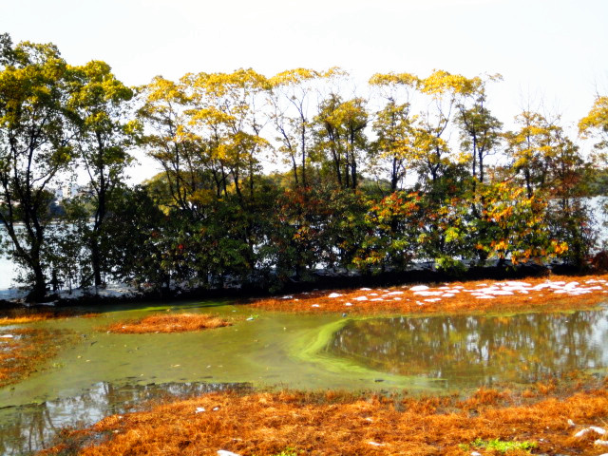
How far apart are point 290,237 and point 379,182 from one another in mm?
6592

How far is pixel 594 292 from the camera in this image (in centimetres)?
1544

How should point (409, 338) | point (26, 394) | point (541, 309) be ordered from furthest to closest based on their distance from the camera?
point (541, 309) > point (409, 338) > point (26, 394)

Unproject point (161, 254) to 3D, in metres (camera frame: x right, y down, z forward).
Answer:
(-5.74, 1.05, 18.89)

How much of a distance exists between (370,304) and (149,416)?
33.0 feet

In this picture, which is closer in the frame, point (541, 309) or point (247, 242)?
point (541, 309)

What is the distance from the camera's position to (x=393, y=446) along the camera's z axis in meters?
5.03

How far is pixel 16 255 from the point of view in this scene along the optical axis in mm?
18047

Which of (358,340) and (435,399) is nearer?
(435,399)

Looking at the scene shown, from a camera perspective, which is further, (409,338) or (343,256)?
(343,256)

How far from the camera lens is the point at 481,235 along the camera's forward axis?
20.4 m

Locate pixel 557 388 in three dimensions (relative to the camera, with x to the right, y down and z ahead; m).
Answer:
(3.84, 2.43, 7.13)

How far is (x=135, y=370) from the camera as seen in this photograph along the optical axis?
30.7 ft

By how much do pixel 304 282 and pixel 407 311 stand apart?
6704mm

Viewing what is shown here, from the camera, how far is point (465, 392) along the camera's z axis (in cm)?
723

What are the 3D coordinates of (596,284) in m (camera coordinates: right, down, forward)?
(10.40, 2.01, 16.73)

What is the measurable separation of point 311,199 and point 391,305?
636 centimetres

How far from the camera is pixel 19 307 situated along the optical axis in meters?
17.8

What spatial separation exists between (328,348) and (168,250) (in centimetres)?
1020

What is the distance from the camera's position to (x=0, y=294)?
1884cm

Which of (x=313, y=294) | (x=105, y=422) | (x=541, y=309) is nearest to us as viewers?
(x=105, y=422)

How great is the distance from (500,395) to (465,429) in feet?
5.76

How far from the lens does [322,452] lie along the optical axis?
16.5 feet
